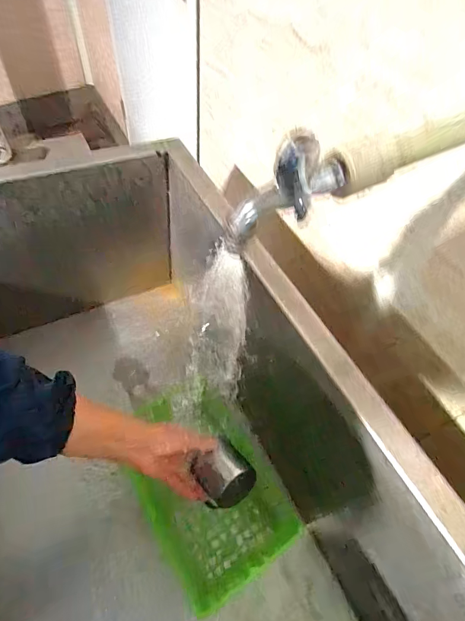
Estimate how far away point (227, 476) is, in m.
0.484
